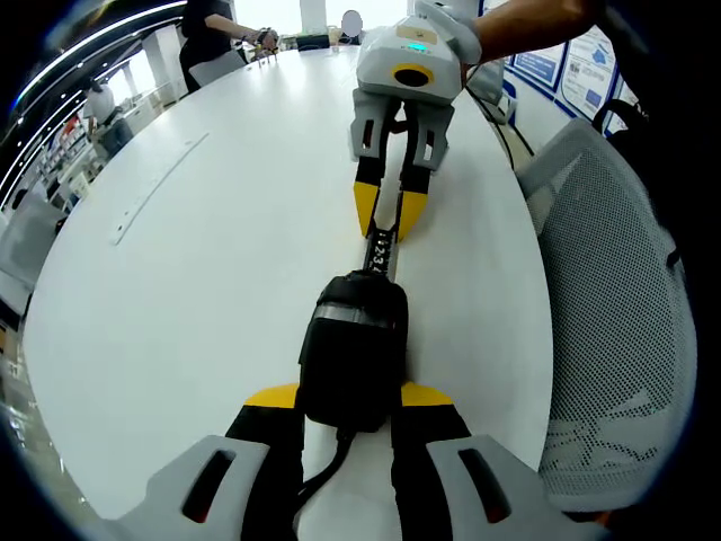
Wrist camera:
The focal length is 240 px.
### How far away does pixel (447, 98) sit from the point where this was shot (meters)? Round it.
Pixel (447, 98) sits 0.13 meters from the camera.

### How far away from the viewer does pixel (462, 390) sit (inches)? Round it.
From where the picture was taken, pixel (462, 390) is about 6 inches away.

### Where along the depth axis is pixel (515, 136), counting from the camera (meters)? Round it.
The range from the camera to pixel (515, 136) is 1.91 meters.

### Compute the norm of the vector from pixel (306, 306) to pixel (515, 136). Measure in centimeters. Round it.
Measured point to point, pixel (306, 306) and pixel (515, 136) are 297 centimeters apart.

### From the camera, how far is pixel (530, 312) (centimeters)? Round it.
Pixel (530, 312) sits 19 centimeters from the camera.

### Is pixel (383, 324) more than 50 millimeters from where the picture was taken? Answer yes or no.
yes

